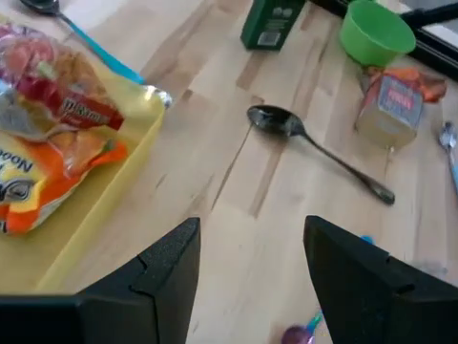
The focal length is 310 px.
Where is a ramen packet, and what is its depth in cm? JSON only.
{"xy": [4, 177], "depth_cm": 20.7}
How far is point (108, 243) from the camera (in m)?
0.255
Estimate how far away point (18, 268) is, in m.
0.225
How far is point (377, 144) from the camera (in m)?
0.416
